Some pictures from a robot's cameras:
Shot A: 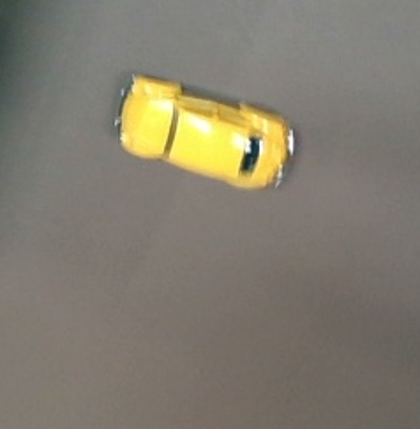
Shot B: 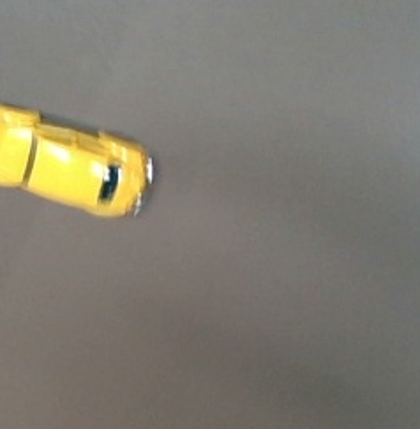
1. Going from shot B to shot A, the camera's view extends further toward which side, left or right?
Left.
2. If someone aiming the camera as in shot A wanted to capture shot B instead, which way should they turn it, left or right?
Right.
